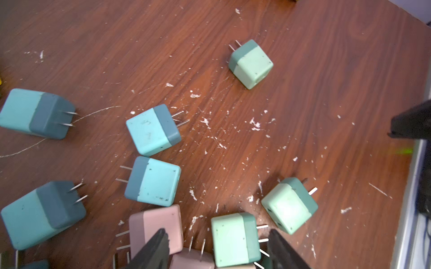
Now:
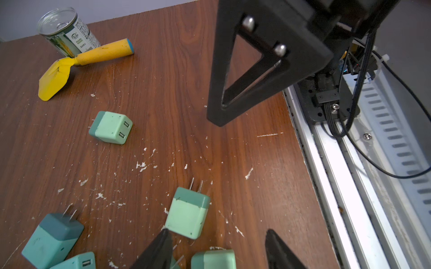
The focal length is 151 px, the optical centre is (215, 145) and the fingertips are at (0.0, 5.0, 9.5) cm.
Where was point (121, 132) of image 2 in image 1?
[258, 78]
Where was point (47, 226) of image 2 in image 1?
[161, 116]
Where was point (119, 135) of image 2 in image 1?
[256, 80]
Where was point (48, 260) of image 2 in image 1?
[150, 149]
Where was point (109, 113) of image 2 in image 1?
[260, 50]
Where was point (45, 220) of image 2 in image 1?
[160, 110]
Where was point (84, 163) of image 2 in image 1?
[202, 77]
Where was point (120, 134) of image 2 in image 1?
[256, 80]
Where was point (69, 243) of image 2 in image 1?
[167, 146]
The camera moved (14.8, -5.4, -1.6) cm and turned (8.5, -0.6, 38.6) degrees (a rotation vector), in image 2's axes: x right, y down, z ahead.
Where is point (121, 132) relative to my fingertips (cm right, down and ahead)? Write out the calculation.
In image 1: (258, 78)
Lens distortion: small
Corrected for the turn = (258, 78) rotated by (-8.5, 0.6, -38.6) degrees = (216, 90)
Shift in x = 216 - 121 = 95 px
Pixels from centre = 216 - 215 = 1 px
Depth = (focal length * move right - pixels from centre * move ahead) / shift = (151 * 14.8 - 1 * (-1.6)) / 95 = (2234.8 - (-1.6)) / 95 = 2236.4 / 95 = 23.5 cm
Right of the camera = (x - centre x) * depth / focal length = (121 - 215) * 23.5 / 151 = -14.6 cm
Down from the camera = (y - centre y) * depth / focal length = (132 - 145) * 23.5 / 151 = -2.0 cm
Offset = (right, down, depth) - fingertips = (-14.6, -2.0, 23.5) - (0.0, 5.0, 9.5) = (-14.6, -7.0, 14.0) cm
Between the fingers? no
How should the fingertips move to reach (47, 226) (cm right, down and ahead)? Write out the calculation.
In image 1: (161, 116)
Lens distortion: small
Corrected for the turn = (161, 116) rotated by (-8.5, 0.6, -38.6) degrees = (164, 176)
Shift in x = 164 - 47 = 117 px
Pixels from centre = 164 - 215 = -51 px
Depth = (focal length * move right - pixels from centre * move ahead) / shift = (151 * 14.8 - (-51) * (-1.6)) / 117 = (2234.8 - 81.6) / 117 = 2153.2 / 117 = 18.4 cm
Right of the camera ≈ -20.7 cm
Down from the camera ≈ 9.1 cm
Offset = (right, down, depth) - fingertips = (-20.7, 9.1, 18.4) - (0.0, 5.0, 9.5) = (-20.7, 4.1, 8.9) cm
Between the fingers? no
